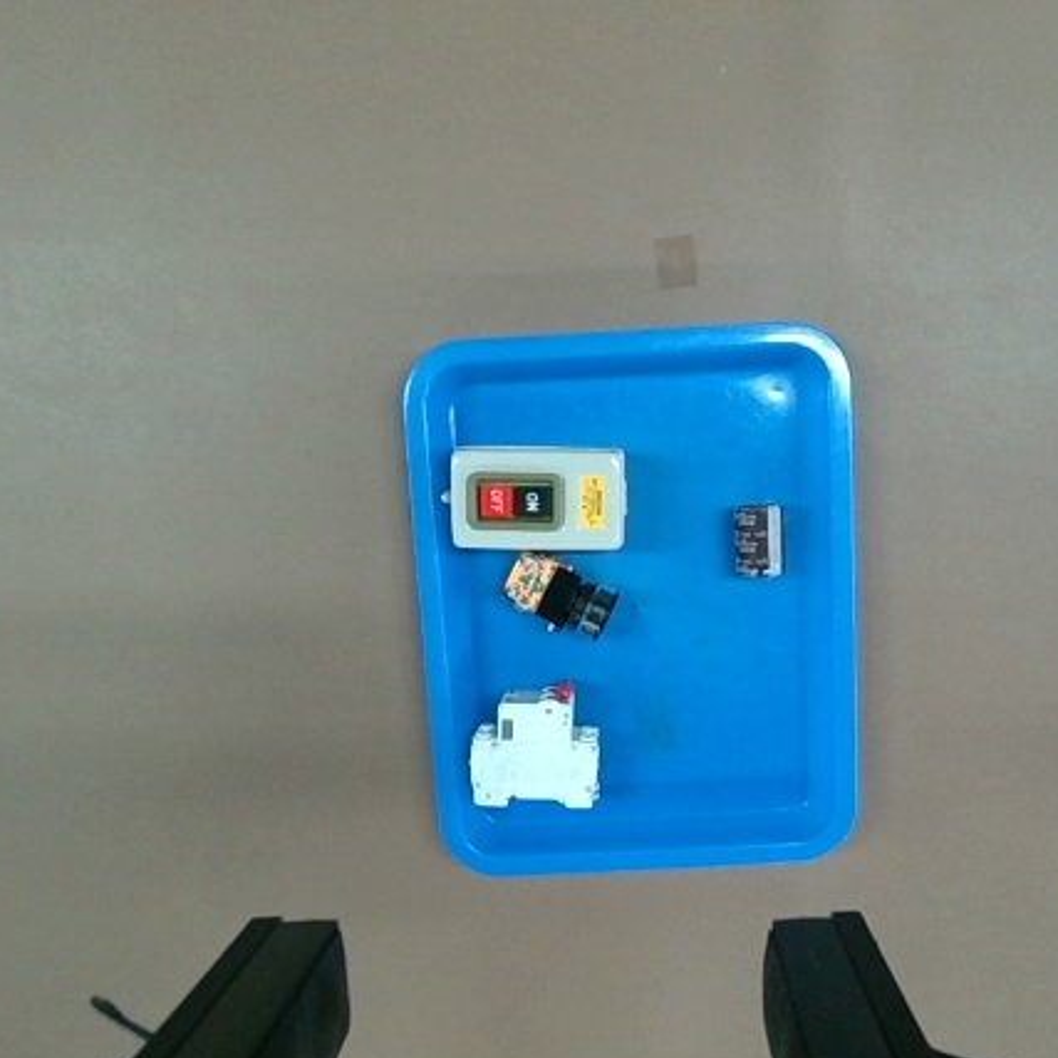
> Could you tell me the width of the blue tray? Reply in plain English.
Looks like 26.2 cm.
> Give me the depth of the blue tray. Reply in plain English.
Approximately 62.4 cm.
